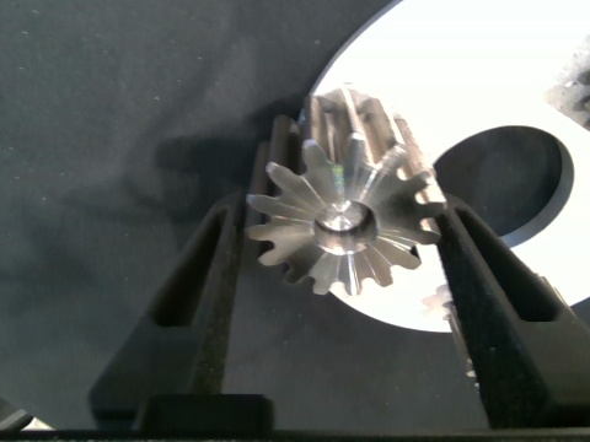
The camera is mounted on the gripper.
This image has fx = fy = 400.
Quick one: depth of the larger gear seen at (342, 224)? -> 10.4 centimetres
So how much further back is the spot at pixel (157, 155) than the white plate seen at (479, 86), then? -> 2.7 centimetres
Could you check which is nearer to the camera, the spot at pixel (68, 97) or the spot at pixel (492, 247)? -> The spot at pixel (492, 247)
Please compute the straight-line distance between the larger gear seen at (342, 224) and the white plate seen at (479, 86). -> 5.6 centimetres
